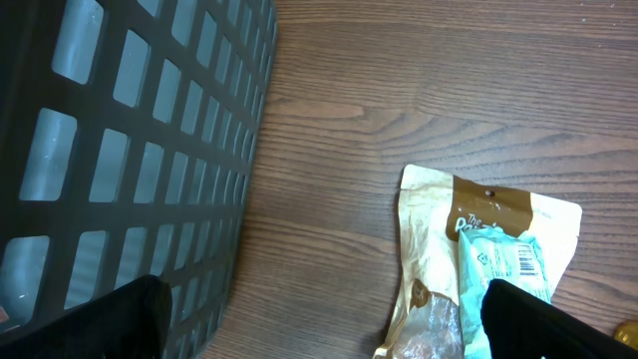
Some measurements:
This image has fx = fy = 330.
Report the distance the teal packet lies ahead of the fingertips along the gripper's heading. (in centimetres) 13 cm.
By how much should the gripper move forward to bring its tips level with the snack pouch @ (449, 204)? (in centimetres) 17 cm.
How far do I need to slide sideways to line up with the teal packet? (in centimetres) 14 cm right.
If the gripper were to line up with the snack pouch @ (449, 204), would it shift left or right? Right.
